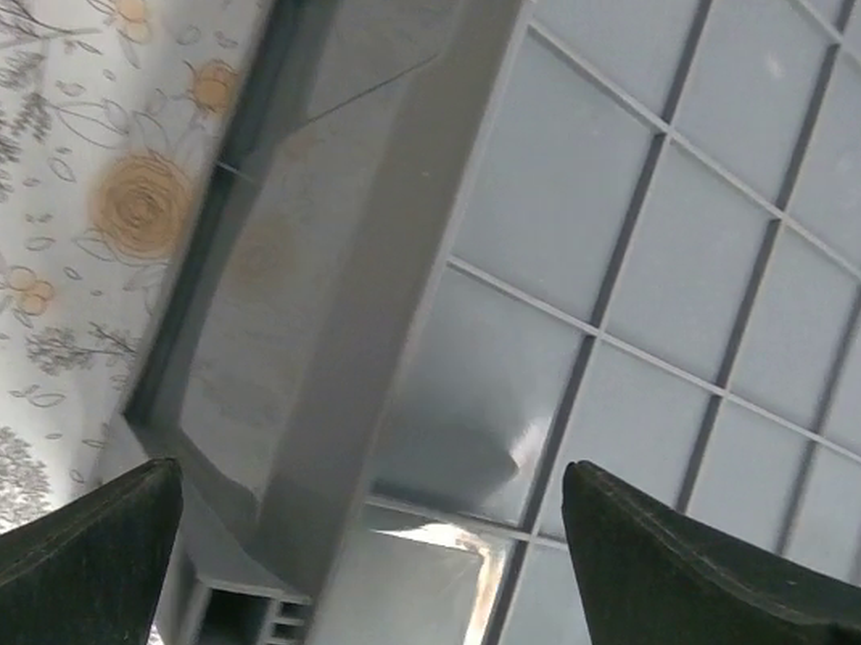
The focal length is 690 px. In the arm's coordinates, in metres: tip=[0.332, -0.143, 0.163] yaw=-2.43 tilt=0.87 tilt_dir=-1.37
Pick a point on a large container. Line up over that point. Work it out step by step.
Large container: pixel (623, 229)
Where the gripper would land: (373, 472)
Error right in the image: about 0.053 m
Error up in the image: about 0.052 m
Image right, in the arm's axes = (cos(yaw), sin(yaw)) = (cos(-2.43), sin(-2.43)) = (-0.757, -0.653)
Image up, in the arm's axes = (-sin(yaw), cos(yaw)) = (0.653, -0.757)
Move = error right * image right + error up * image up = 0.053 * (-0.757, -0.653) + 0.052 * (0.653, -0.757) = (-0.006, -0.074) m
New position = tip + move = (0.332, -0.143) + (-0.006, -0.074) = (0.326, -0.217) m
Length of the move = sqrt((-0.006)^2 + (-0.074)^2) = 0.074 m
Lined up before the move (within 0.02 m)? 0.074 >= 0.02, so no
